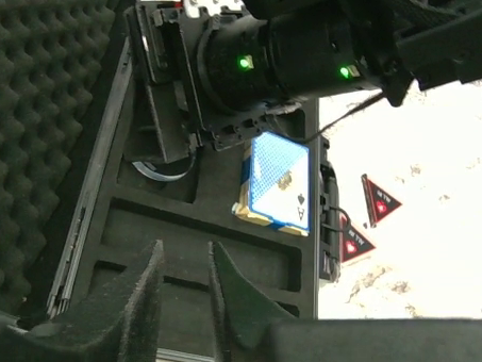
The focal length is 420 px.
> What's the distance from the claw tips to the red-black triangle at (382, 202)?
42.1 centimetres.
